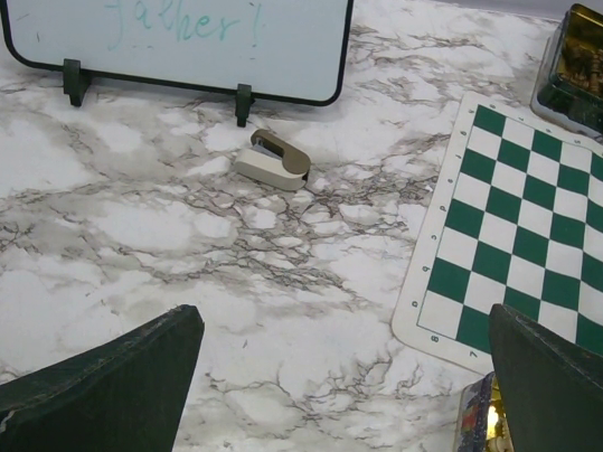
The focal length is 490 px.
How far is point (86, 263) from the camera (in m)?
0.383
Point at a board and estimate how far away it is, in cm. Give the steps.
Pixel: (209, 35)
Edge pixels: (7, 42), (347, 42)
Apparent size = 347 - 7 = 340 px
True size: about 29.9 cm
Depth = focal length * true size / apparent size = 490 * 29.9 / 340 = 43.1 cm
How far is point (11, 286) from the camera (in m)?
0.363
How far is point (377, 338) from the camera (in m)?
0.411
